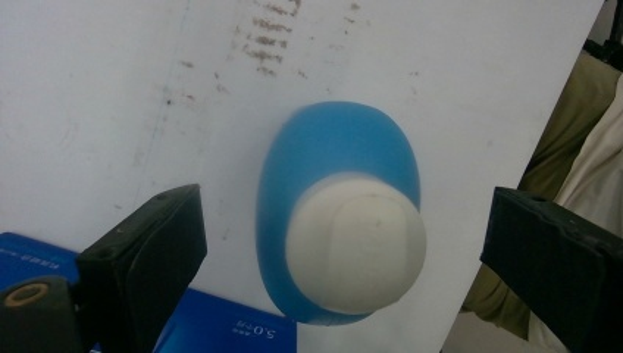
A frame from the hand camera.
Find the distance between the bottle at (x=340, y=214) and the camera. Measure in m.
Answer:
0.067 meters
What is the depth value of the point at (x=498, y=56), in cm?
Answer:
25.3 centimeters
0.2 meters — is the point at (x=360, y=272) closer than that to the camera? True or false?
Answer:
True
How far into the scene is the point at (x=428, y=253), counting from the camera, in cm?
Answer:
27.8 centimeters
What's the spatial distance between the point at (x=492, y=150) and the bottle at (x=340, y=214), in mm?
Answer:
249 millimeters
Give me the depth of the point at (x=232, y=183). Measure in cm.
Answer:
25.6 centimeters
